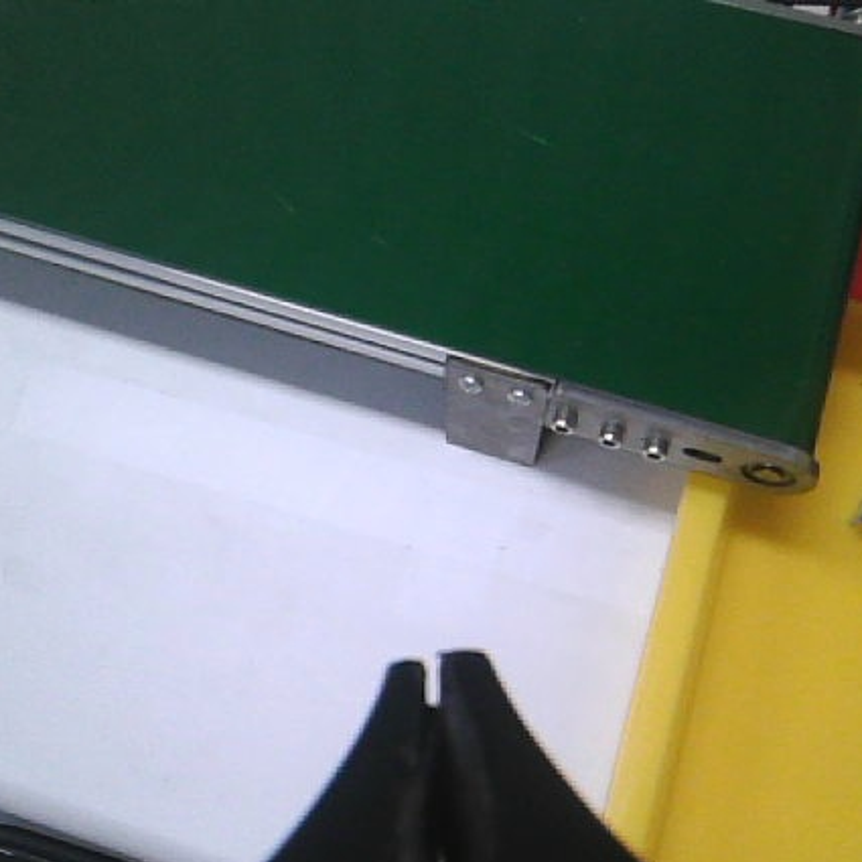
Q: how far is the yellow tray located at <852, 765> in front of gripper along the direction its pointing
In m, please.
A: Roughly 0.172 meters.
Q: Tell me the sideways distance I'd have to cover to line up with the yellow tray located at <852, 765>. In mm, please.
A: 132 millimeters to the right to line up with the yellow tray located at <852, 765>.
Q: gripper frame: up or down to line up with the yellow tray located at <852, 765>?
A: In the end effector's frame, pointing straight at the yellow tray located at <852, 765> requires the gripper to move down.
